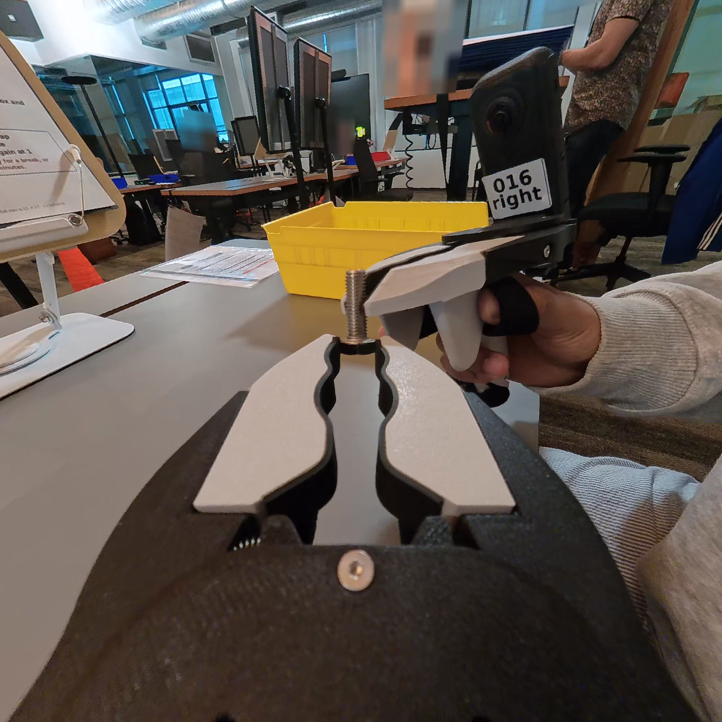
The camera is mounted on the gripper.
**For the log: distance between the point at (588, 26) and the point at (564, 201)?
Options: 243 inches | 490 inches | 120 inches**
243 inches

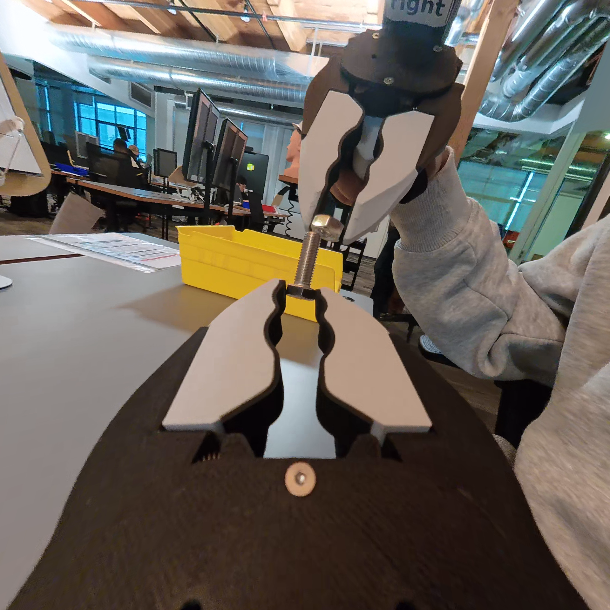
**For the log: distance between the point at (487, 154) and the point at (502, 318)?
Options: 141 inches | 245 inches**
245 inches

